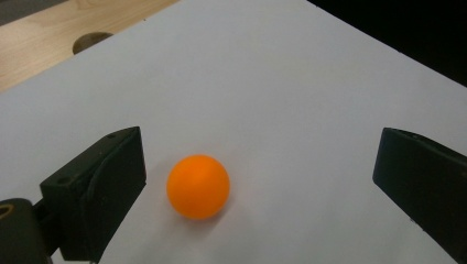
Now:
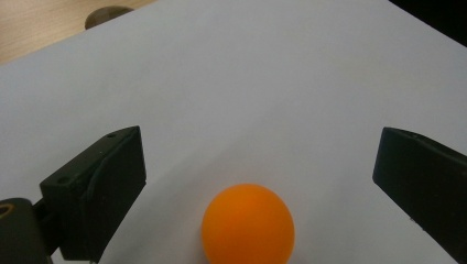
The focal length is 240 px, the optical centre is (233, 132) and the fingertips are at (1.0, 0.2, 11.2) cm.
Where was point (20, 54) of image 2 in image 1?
[22, 78]
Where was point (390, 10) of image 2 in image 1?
[327, 19]
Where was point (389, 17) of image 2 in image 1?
[325, 25]
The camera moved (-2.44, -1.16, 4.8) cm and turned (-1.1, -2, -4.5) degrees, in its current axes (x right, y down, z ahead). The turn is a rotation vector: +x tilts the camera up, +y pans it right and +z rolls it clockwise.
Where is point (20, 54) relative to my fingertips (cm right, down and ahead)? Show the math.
In image 1: (22, 78)
Lens distortion: small
With the camera's turn undone = (22, 78) rotated by (1.1, 2, 4.5) degrees = (40, 59)
Disparity in x = 40 - 20 = 20 px
Pixels from centre = 40 - 233 = -193 px
Depth = (focal length * move right - pixels from centre * move ahead) / disparity = (240 * (-2.44) - (-193) * 4.8) / 20 = (-585.6 - (-926.4)) / 20 = 340.8 / 20 = 17.0 cm
Right of the camera: about -15.3 cm
Down from the camera: about -5.6 cm
Offset = (right, down, depth) - fingertips = (-15.3, -5.6, 17.0) - (1.0, 0.2, 11.2) = (-16.3, -5.8, 5.8) cm
Between the fingers? no
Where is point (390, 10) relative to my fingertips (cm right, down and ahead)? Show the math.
In image 1: (327, 19)
Lens distortion: small
With the camera's turn undone = (327, 19) rotated by (1.1, 2, 4.5) degrees = (347, 20)
Disparity in x = 347 - 390 = -43 px
Pixels from centre = 347 - 233 = 114 px
Depth = (focal length * move right - pixels from centre * move ahead) / disparity = (240 * (-2.44) - 114 * 4.8) / (-43) = (-585.6 - 547.2) / (-43) = -1132.8 / (-43) = 26.3 cm
Right of the camera: about 17.4 cm
Down from the camera: about -13.5 cm
Offset = (right, down, depth) - fingertips = (17.4, -13.5, 26.3) - (1.0, 0.2, 11.2) = (16.4, -13.7, 15.1) cm
Between the fingers? no
